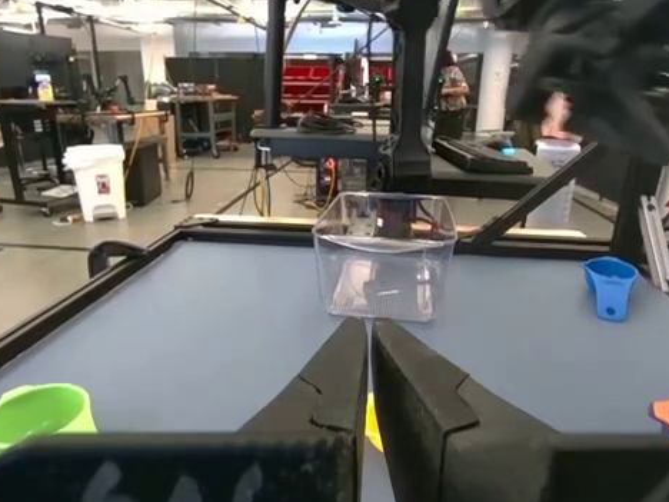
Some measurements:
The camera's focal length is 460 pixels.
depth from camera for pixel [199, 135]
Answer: 499.4 cm.
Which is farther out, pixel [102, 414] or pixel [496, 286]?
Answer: Pixel [496, 286].
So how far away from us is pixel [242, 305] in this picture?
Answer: 56.8 cm.
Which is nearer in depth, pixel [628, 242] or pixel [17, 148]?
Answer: Pixel [628, 242].
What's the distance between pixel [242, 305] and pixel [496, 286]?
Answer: 34.5 cm.
